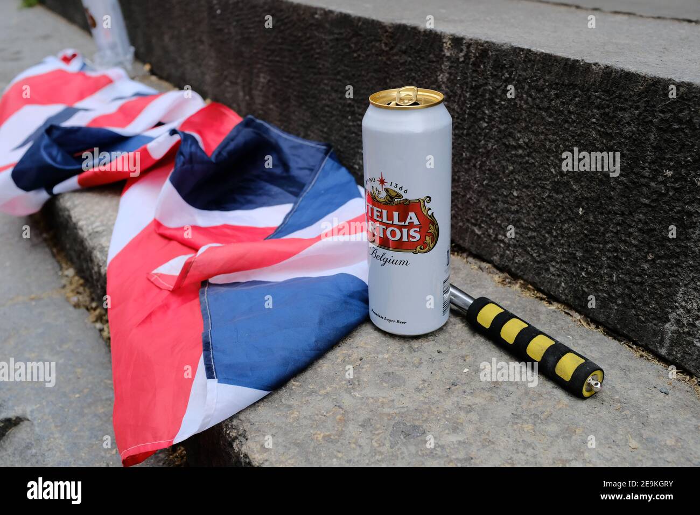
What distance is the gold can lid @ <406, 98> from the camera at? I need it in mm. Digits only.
661
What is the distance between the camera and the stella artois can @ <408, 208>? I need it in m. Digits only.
0.666
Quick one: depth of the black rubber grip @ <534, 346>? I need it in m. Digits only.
0.677
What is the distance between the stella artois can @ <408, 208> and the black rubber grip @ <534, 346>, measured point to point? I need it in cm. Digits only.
13.6
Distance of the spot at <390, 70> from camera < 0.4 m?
nope
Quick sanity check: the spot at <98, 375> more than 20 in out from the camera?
yep
